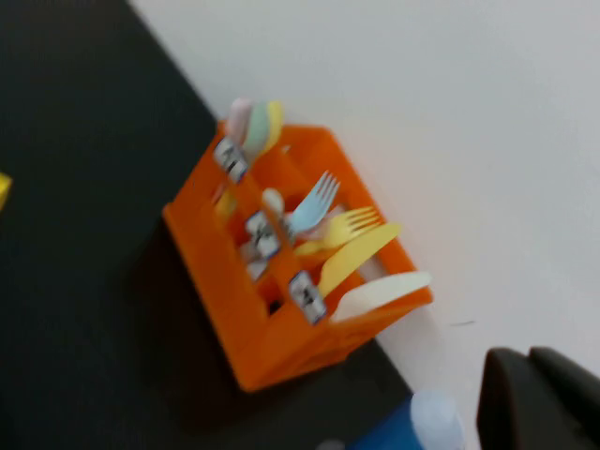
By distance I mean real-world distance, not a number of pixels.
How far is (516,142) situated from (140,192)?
353 millimetres

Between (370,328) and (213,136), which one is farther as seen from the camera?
(213,136)

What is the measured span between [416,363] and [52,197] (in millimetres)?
396

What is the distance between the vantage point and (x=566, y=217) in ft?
1.577

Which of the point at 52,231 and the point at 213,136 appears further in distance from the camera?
the point at 213,136

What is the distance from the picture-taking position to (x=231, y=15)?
63.7cm

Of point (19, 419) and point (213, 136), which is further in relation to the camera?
point (213, 136)

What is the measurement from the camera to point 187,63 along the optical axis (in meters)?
0.707

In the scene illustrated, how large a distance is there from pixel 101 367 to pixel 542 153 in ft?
1.296

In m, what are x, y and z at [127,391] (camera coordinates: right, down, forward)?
(-0.131, 0.118, 0.439)

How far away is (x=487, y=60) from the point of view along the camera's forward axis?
19.22 inches

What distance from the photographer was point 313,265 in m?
0.481

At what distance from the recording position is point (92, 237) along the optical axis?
502 millimetres

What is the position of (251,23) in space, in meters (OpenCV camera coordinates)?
(-0.050, -0.232, 0.621)

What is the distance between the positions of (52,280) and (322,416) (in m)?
0.266

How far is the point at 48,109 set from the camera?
56.2cm

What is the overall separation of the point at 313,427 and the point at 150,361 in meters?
0.162

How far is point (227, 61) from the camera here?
66.3cm

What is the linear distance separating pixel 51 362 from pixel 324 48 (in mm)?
382

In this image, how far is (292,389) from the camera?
20.88 inches

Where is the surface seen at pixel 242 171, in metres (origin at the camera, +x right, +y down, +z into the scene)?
(-0.045, -0.053, 0.458)
